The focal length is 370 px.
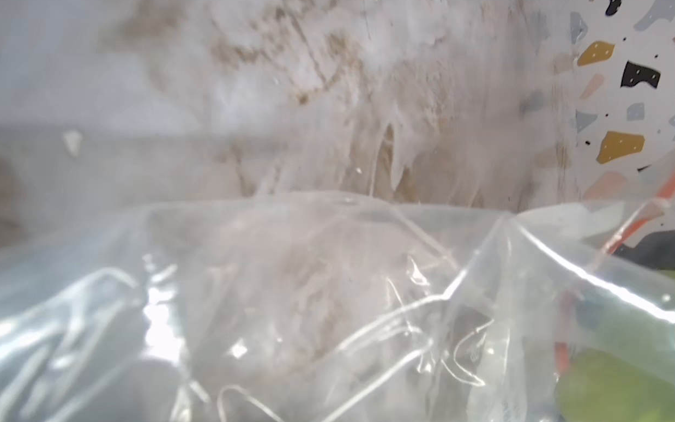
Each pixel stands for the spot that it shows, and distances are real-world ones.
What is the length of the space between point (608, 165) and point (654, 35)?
15.7 cm

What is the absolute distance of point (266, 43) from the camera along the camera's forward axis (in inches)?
3.69

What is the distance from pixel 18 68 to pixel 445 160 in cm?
14.9

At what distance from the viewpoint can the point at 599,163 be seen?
0.56 m

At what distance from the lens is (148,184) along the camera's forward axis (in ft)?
0.22

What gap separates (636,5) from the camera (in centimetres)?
50.7

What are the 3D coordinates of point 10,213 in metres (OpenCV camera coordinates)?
(-0.047, 0.001, 0.052)

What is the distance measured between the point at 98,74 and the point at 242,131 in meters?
0.03

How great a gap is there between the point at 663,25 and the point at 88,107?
66.0 centimetres

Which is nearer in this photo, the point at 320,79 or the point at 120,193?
the point at 120,193

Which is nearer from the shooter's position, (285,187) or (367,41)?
(285,187)

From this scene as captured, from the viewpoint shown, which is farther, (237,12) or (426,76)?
(426,76)

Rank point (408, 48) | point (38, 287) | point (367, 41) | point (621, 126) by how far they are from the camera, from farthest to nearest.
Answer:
1. point (621, 126)
2. point (408, 48)
3. point (367, 41)
4. point (38, 287)

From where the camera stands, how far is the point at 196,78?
78 mm

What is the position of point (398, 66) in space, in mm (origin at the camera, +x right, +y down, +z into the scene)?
(22, -49, 143)

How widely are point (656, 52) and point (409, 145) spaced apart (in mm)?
553

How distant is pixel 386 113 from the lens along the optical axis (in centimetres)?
13.4

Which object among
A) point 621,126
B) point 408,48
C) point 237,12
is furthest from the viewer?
point 621,126

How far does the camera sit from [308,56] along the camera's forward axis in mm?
105

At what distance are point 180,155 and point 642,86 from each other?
2.099 feet

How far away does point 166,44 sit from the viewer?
74mm

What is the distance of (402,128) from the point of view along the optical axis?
142 millimetres

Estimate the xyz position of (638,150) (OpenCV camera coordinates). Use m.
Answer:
(0.421, -0.076, 0.528)
